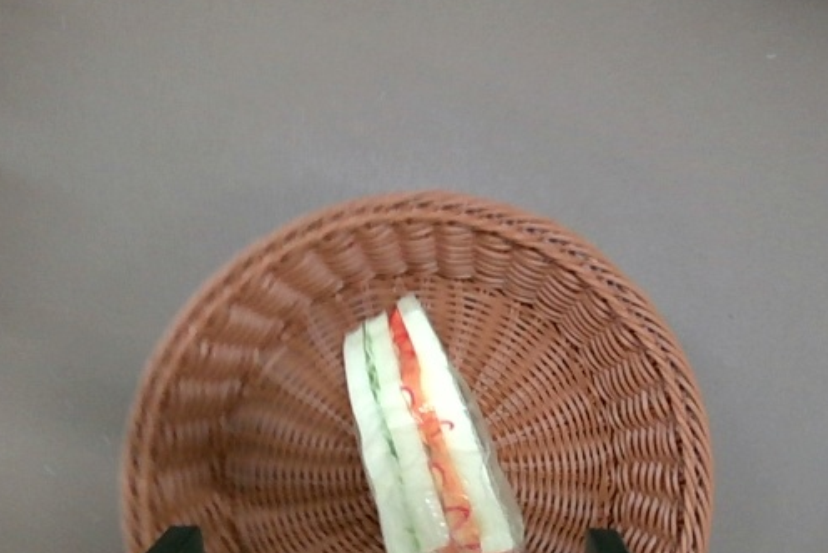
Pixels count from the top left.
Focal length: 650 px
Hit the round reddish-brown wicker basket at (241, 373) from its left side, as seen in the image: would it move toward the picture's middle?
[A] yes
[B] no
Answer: [A]
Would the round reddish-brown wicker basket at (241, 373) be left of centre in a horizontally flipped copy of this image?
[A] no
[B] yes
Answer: [A]
